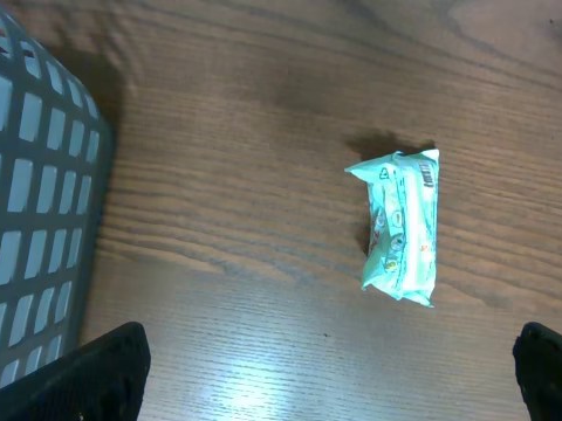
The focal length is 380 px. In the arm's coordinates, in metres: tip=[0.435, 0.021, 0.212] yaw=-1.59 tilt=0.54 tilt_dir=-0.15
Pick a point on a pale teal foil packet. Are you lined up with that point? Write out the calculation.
Pale teal foil packet: pixel (399, 174)
Where the gripper would land: (305, 274)
Offset right in the picture ≈ 0.068 m
Offset up in the picture ≈ 0.077 m
Picture right, in the arm's axes = (cos(yaw), sin(yaw)) = (cos(-1.59), sin(-1.59)) = (-0.019, -1.000)
Picture up, in the arm's axes = (-sin(yaw), cos(yaw)) = (1.000, -0.019)
Move = offset right × picture right + offset up × picture up = 0.068 × (-0.019, -1.000) + 0.077 × (1.000, -0.019) = (0.076, -0.069) m
Goal = tip + move = (0.435, 0.021) + (0.076, -0.069) = (0.511, -0.048) m
Length of the move = √(0.076² + (-0.069)²) = 0.103 m
Lined up (within 0.02 m)? 0.103 ≥ 0.02, so no
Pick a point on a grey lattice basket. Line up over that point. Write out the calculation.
Grey lattice basket: pixel (29, 132)
Where the gripper would land: (305, 274)
Offset right in the picture ≈ -0.142 m
Offset up in the picture ≈ 0.080 m
Picture right, in the arm's axes = (cos(yaw), sin(yaw)) = (cos(-1.59), sin(-1.59)) = (-0.019, -1.000)
Picture up, in the arm's axes = (-sin(yaw), cos(yaw)) = (1.000, -0.019)
Move = offset right × picture right + offset up × picture up = -0.142 × (-0.019, -1.000) + 0.080 × (1.000, -0.019) = (0.083, 0.140) m
Goal = tip + move = (0.435, 0.021) + (0.083, 0.140) = (0.518, 0.161) m
Length of the move = √(0.083² + 0.140²) = 0.163 m
Lined up before moving (within 0.02 m)? 0.163 ≥ 0.02, so no
